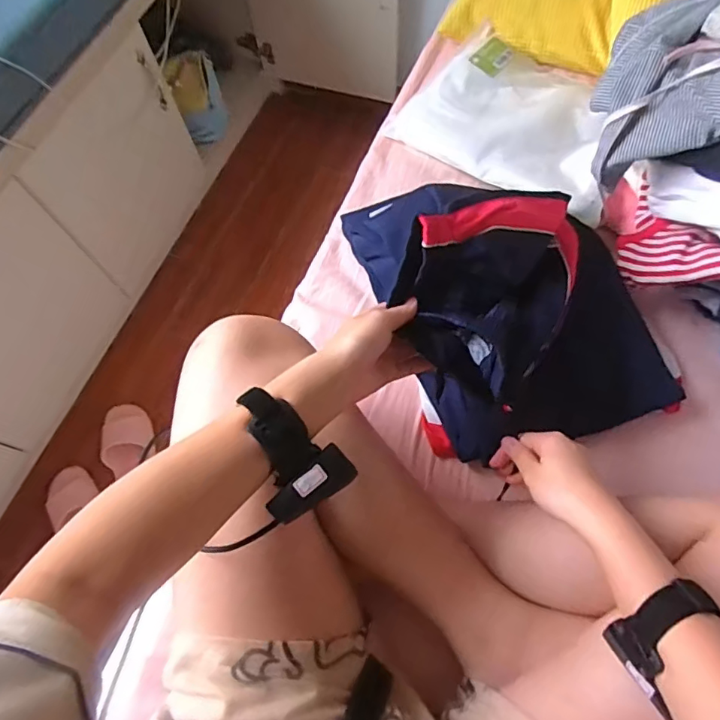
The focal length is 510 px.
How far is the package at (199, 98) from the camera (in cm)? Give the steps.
Endpoints: (181, 52), (216, 141)
True size ≈ 22.9 cm
Apparent size = √((216 - 181)² + (141 - 52)²) = 96 px
Depth = focal length × true size / apparent size = 510 × 22.9 / 96 = 121.7 cm
